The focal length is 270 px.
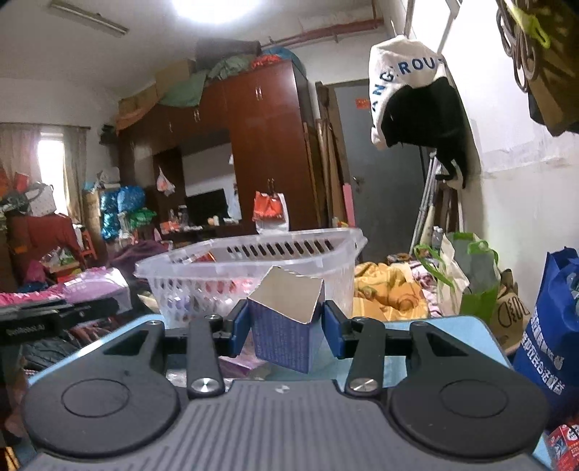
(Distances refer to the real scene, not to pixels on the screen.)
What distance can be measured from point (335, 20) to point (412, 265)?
9.625 ft

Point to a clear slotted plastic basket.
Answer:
(253, 268)

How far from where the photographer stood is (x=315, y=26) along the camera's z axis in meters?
2.40

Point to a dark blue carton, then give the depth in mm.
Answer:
[286, 335], 123 mm

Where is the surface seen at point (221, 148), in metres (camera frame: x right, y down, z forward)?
(-0.803, -1.154, 3.129)

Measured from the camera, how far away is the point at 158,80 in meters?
2.76

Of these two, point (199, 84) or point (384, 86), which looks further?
point (199, 84)

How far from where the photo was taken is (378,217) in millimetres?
2562

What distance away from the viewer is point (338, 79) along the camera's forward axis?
2596 millimetres

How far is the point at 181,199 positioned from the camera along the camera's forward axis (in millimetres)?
3368

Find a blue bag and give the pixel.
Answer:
[550,326]

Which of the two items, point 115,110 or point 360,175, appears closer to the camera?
point 360,175

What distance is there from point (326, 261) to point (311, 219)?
7.456ft

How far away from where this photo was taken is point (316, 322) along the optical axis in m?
0.12

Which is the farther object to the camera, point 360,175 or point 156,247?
point 360,175

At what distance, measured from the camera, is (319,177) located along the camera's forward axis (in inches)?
101.12

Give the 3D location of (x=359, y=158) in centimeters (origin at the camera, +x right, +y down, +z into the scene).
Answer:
(71.7, -82.4, 251.6)

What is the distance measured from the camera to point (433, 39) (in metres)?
1.00

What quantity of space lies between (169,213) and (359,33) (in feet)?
10.60

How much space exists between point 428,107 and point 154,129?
3.08 metres
